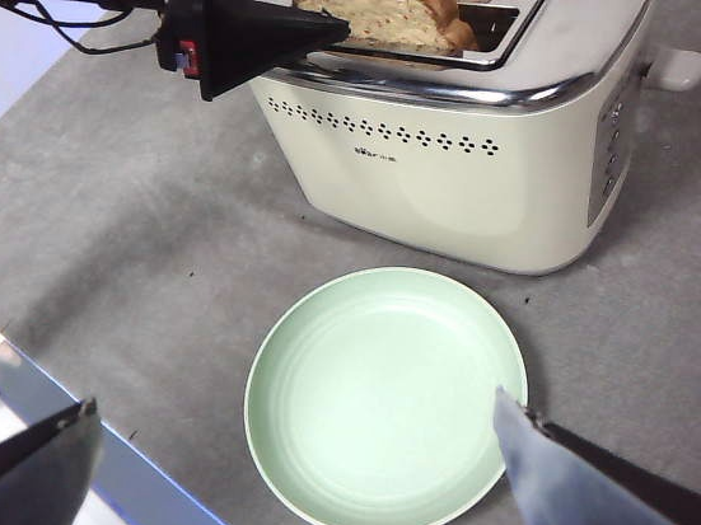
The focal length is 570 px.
Operator: If you stood beside the camera facing the same way as the lens, which side is the toaster @ (x=485, y=155) on, right or left?
Robot: Right.
Operator: If the image were cropped to keep only x < width / 2, would the toaster @ (x=485, y=155) be cut out?
Robot: Yes.
